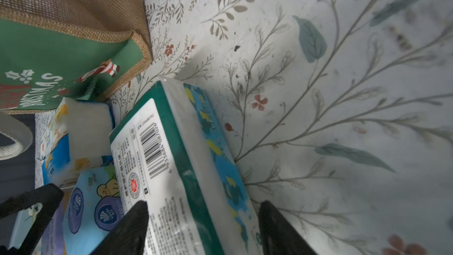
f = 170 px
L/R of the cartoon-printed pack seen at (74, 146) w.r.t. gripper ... left
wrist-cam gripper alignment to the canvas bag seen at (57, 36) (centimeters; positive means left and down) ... 14.3, -7.4
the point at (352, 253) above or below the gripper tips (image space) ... below
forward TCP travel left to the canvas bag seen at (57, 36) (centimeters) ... 11.4
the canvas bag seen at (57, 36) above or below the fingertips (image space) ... above
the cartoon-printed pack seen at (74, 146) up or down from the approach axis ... down
